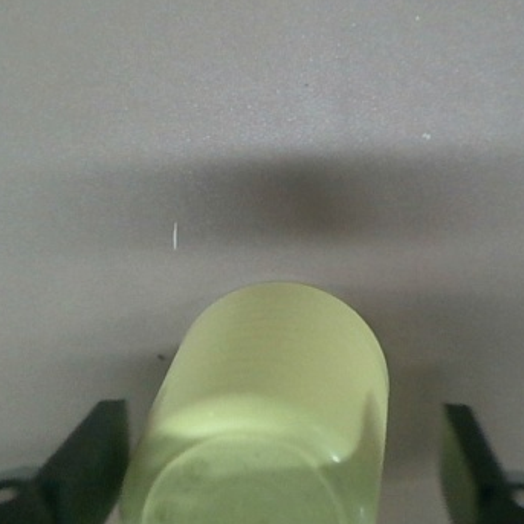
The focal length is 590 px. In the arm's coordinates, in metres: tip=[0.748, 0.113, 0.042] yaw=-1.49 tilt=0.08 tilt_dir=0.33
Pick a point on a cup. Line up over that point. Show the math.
Cup: pixel (274, 358)
Where the gripper would land: (290, 423)
Offset right in the picture ~ -0.002 m
Offset up in the picture ~ 0.024 m
Picture right, in the arm's axes = (cos(yaw), sin(yaw)) = (cos(-1.49), sin(-1.49)) = (0.081, -0.997)
Picture up, in the arm's axes = (-sin(yaw), cos(yaw)) = (0.997, 0.081)
Move = offset right * picture right + offset up * picture up = -0.002 * (0.081, -0.997) + 0.024 * (0.997, 0.081) = (0.024, 0.004) m
New position = tip + move = (0.748, 0.113) + (0.024, 0.004) = (0.772, 0.117) m
Distance to move = sqrt(0.024**2 + 0.004**2) = 0.024 m
Lined up before the move (within 0.02 m)? 0.024 >= 0.02, so no
